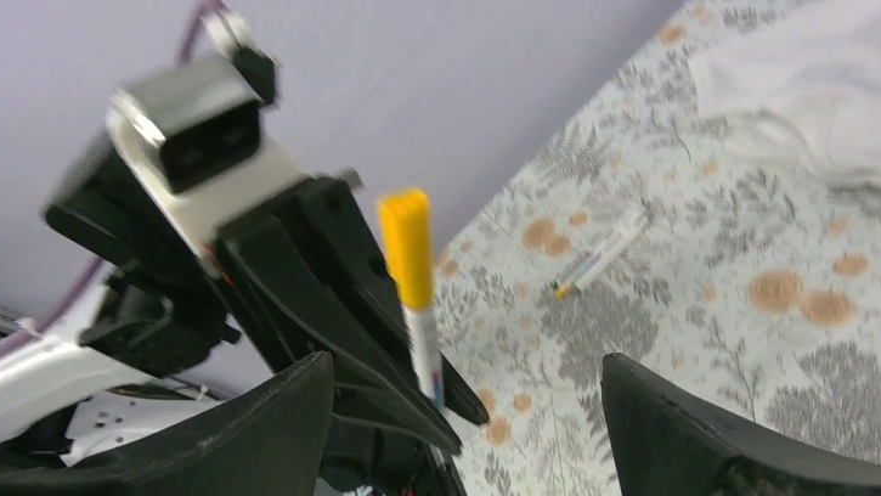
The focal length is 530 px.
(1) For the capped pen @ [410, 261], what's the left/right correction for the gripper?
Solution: It comes to 1.6cm to the left.
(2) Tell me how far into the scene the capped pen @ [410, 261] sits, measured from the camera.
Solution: Roughly 14.9cm from the viewpoint.
